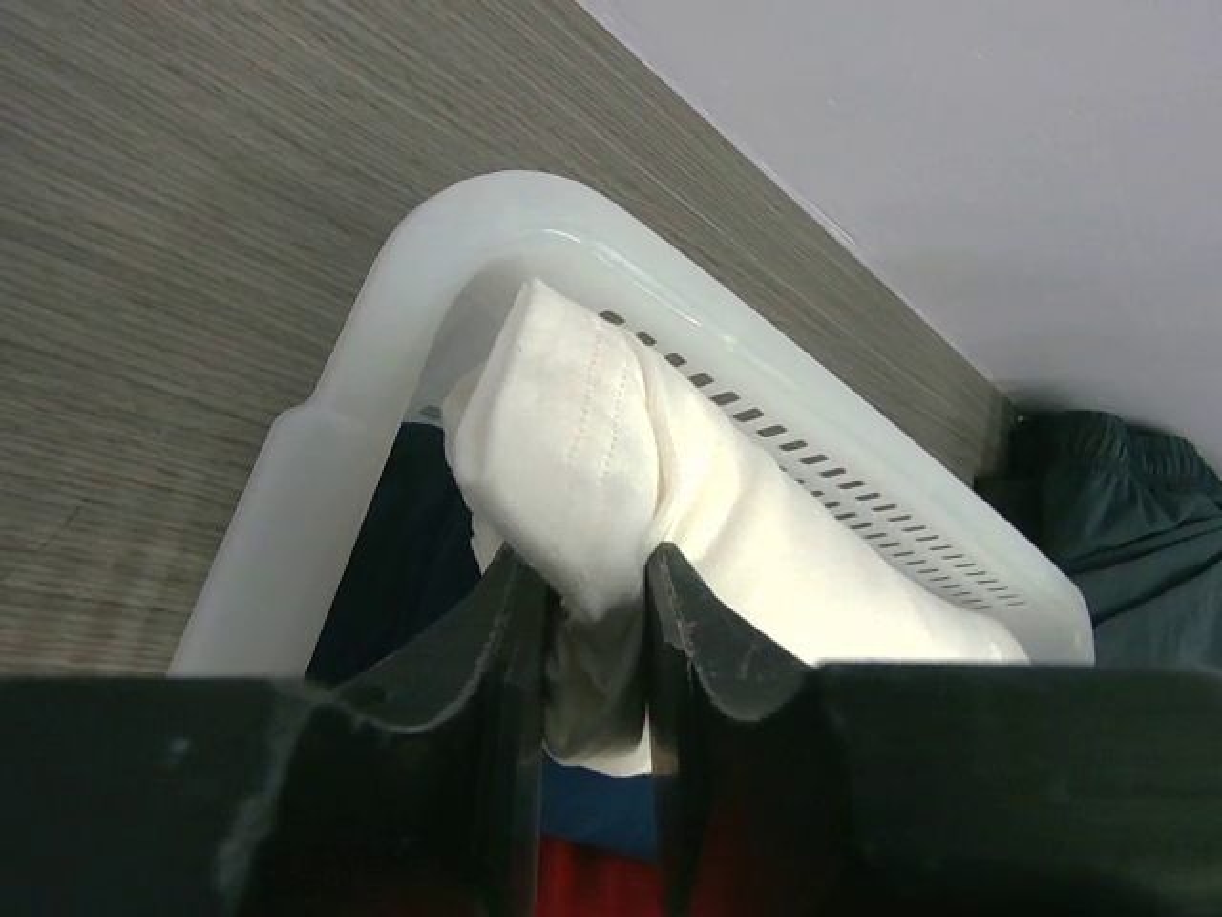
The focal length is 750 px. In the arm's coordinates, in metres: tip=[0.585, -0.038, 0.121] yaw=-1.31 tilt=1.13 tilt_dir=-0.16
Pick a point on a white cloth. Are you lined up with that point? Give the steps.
White cloth: at (592, 457)
Going straight down, the gripper lands at: (463, 550)
Offset right in the image ≈ -0.015 m, after correcting for the viewing angle (in raw pixels, the point is right of the landing spot)
Offset up in the image ≈ 0.016 m
Image right, in the arm's axes = (cos(yaw), sin(yaw)) = (cos(-1.31), sin(-1.31)) = (0.258, -0.966)
Image up, in the arm's axes = (-sin(yaw), cos(yaw)) = (0.966, 0.258)
Move = offset right × image right + offset up × image up = -0.015 × (0.258, -0.966) + 0.016 × (0.966, 0.258) = (0.012, 0.019) m
Goal = tip + move = (0.585, -0.038) + (0.012, 0.019) = (0.597, -0.019) m
Distance to move = √(0.012² + 0.019²) = 0.022 m
Lined up (within 0.02 m)? 0.022 ≥ 0.02, so no
